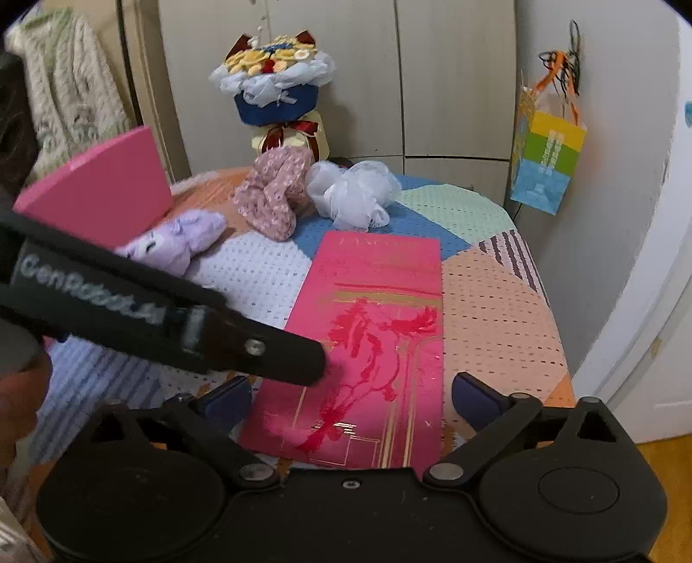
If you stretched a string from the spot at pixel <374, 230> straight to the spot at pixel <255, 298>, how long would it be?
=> roughly 11 centimeters
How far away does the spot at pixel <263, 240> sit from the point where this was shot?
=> Around 25 centimeters.
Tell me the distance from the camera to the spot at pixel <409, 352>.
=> Estimated at 16 centimeters.
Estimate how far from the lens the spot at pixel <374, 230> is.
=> Its depth is about 26 centimeters.
